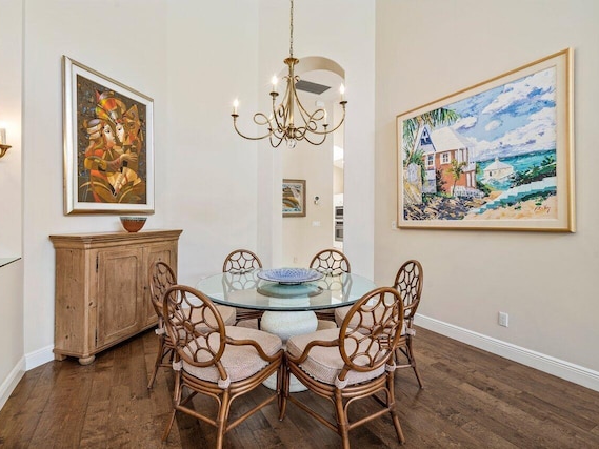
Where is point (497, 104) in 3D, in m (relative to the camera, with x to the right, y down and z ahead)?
(1.70, -1.03, 2.77)

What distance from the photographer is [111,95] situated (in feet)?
10.0

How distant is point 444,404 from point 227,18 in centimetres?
489

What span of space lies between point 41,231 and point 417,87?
3863 millimetres

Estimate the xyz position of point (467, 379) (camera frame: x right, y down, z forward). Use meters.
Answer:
(1.26, 1.16, 2.40)

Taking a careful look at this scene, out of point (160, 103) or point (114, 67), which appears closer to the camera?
point (114, 67)

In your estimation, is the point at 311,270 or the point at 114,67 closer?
the point at 311,270

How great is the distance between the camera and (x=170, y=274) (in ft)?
7.89

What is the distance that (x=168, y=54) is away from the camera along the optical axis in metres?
3.77

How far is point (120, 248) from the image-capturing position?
2770 millimetres

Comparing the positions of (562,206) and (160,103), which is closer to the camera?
(562,206)

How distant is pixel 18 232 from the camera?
2.35 meters

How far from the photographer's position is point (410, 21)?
3.54m

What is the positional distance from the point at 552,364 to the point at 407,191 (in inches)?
76.8

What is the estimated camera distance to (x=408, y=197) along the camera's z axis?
11.7 feet

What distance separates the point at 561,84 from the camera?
2.39 metres

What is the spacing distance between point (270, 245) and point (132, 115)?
222 centimetres

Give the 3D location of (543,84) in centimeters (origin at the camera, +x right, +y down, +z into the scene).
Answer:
(188, -108, 250)

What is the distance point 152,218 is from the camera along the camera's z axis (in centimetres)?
361

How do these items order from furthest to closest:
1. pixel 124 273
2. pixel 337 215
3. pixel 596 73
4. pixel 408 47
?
pixel 337 215
pixel 408 47
pixel 124 273
pixel 596 73

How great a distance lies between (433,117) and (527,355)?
7.64ft

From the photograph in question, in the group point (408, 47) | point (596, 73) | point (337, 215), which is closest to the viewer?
point (596, 73)

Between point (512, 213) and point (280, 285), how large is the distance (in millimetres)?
2020
